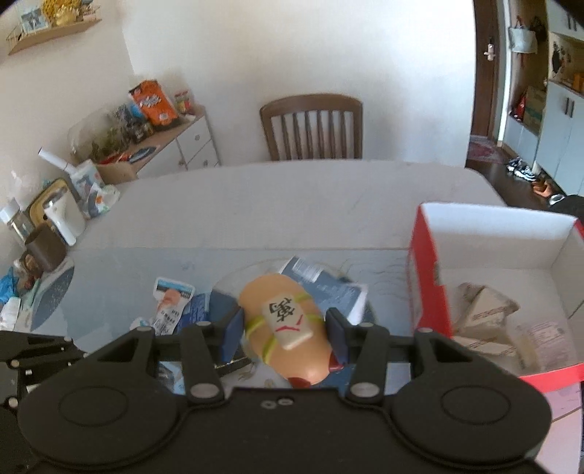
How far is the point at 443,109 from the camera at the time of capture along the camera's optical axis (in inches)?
37.56

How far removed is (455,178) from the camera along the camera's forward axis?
0.494 meters

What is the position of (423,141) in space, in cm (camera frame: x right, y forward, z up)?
(64.8, 109.0, 50.8)

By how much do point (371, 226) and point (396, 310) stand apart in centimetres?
16.1

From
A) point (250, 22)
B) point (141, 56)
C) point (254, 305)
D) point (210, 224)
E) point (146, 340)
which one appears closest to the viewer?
point (146, 340)

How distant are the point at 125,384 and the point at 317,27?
1216 mm

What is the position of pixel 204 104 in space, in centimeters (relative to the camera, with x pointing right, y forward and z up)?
(-39.0, 112.9, 69.4)

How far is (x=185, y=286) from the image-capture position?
1.172 feet

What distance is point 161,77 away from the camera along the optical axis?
102.6cm

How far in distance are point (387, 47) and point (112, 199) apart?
1150 millimetres

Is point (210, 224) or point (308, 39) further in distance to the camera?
point (308, 39)

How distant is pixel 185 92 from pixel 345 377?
1281mm

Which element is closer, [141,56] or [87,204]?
[87,204]

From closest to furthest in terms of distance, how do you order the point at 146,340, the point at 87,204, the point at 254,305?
the point at 146,340
the point at 254,305
the point at 87,204

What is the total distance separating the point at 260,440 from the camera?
0.140 feet

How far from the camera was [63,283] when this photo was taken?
1.477ft

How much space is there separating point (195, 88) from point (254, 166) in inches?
30.95

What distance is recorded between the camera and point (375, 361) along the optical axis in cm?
6.8

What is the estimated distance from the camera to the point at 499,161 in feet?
6.202

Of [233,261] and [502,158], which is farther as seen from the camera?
[502,158]

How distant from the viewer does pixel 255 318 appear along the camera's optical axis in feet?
0.432

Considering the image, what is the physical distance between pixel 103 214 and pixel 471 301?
0.831 metres

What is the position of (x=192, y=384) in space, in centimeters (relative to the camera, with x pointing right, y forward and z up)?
(-2.3, 5.7, -3.3)
